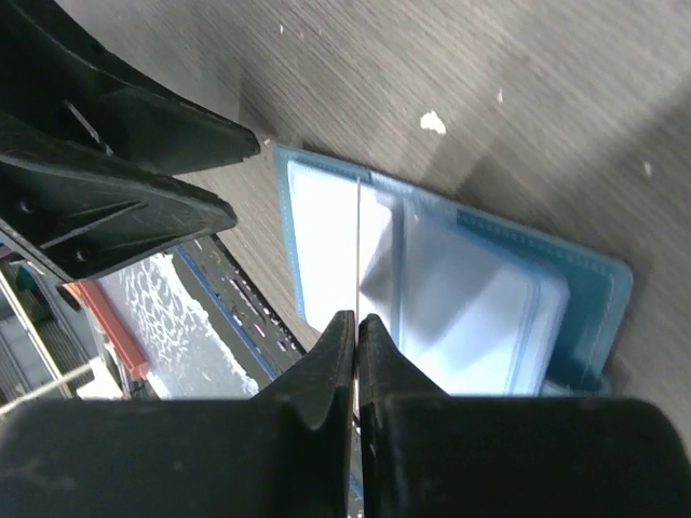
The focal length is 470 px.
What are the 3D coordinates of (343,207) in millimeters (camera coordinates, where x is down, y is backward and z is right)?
(-21, -194, 0)

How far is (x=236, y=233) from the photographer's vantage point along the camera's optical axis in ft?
1.016

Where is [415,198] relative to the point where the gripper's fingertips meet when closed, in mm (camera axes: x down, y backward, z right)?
(-42, -22, 23)

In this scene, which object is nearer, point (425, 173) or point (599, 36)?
point (599, 36)

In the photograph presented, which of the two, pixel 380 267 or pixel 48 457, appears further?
pixel 380 267

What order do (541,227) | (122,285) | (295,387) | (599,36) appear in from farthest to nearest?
(122,285) > (541,227) > (599,36) > (295,387)

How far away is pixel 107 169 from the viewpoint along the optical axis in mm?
179

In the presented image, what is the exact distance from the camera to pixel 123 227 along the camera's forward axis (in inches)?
7.89

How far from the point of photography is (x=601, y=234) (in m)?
0.129

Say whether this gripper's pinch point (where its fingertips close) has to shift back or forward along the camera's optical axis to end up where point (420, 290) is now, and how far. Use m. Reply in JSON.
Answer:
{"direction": "forward", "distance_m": 0.028}

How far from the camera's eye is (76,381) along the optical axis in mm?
3440

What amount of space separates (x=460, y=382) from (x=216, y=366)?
0.339m

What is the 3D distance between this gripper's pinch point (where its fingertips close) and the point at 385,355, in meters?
0.048

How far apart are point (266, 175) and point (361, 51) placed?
0.102 metres

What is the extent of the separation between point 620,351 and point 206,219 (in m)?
0.158

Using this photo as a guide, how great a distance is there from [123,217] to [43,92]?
0.074 m

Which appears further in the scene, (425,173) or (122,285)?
(122,285)

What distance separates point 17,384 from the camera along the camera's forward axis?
132.22 inches

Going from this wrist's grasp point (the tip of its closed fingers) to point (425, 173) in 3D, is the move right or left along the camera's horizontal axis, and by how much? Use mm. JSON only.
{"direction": "right", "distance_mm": 26}

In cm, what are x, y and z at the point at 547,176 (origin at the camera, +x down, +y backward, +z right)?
(-2.4, -13.4, 5.9)

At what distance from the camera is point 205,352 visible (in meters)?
0.470

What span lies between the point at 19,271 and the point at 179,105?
14.025ft

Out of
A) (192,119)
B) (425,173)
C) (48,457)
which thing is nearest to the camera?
(48,457)

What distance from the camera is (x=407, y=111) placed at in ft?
0.535

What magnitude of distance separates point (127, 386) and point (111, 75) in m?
0.783

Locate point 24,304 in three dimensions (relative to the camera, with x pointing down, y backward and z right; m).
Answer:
(0.348, -3.605, -2.428)

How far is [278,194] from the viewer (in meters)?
0.250
